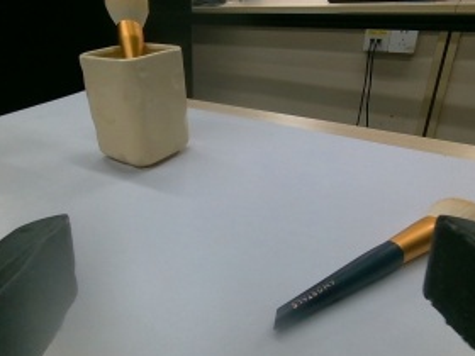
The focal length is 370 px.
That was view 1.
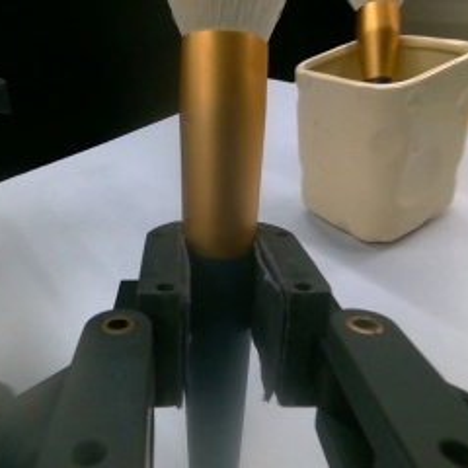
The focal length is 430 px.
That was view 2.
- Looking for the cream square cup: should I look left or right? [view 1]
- left
